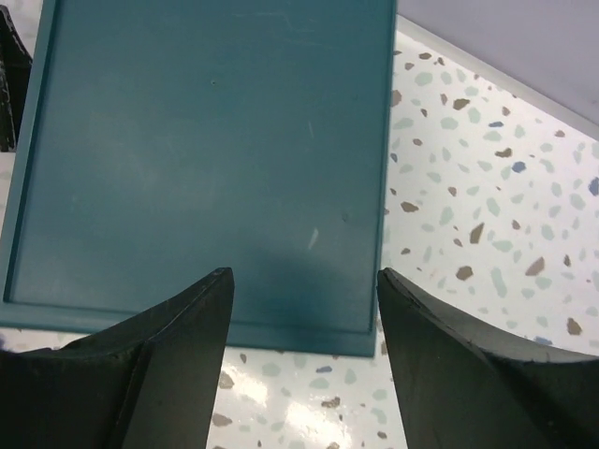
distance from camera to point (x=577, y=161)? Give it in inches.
around 16.2 in
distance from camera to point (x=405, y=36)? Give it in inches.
around 16.4 in
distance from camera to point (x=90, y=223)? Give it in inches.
around 8.7 in
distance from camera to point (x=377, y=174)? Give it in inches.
around 9.2 in
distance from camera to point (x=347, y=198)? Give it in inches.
around 9.1 in
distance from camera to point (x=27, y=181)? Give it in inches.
around 8.8 in
